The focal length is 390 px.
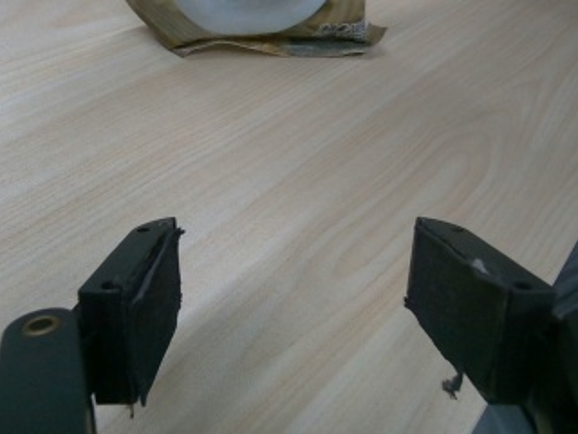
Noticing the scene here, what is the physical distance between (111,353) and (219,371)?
0.208 feet

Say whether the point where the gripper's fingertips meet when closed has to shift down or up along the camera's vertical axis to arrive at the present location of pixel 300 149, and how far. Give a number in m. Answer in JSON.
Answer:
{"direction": "up", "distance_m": 0.038}

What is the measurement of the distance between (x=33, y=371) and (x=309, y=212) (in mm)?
121

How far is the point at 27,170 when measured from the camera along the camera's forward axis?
0.139 meters

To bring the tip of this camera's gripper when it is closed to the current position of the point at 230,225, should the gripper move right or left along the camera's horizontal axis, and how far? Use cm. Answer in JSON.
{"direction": "left", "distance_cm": 2.5}

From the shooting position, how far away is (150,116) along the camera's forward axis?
0.167 metres

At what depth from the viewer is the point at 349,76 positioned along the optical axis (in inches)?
8.43

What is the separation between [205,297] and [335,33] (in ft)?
0.567

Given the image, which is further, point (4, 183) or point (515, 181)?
point (515, 181)

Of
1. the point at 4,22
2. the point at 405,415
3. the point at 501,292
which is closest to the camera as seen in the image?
the point at 501,292

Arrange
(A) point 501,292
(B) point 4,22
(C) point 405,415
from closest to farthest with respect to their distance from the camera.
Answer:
(A) point 501,292
(C) point 405,415
(B) point 4,22

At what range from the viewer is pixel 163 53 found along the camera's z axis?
18.9 centimetres

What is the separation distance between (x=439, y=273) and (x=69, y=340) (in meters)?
0.073

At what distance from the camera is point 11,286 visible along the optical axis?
0.387 ft

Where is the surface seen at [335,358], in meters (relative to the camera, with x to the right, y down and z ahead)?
(0.015, 0.048, 0.134)

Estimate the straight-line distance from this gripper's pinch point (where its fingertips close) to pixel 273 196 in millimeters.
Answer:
52

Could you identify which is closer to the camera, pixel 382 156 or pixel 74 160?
pixel 74 160

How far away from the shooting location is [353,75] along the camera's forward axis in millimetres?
216

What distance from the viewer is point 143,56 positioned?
18.4 cm

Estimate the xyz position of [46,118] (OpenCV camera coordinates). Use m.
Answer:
(-0.099, -0.040, 0.153)

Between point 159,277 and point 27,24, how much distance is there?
171 mm

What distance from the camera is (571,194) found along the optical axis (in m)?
0.210

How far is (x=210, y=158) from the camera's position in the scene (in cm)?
16.4

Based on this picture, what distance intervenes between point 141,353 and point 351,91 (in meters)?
0.177

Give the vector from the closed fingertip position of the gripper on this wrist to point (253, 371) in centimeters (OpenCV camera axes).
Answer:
(-1.4, 4.2, 1.1)

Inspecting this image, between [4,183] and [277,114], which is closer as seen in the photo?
[4,183]

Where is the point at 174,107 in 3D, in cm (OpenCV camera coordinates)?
(-5.2, -4.9, 17.3)
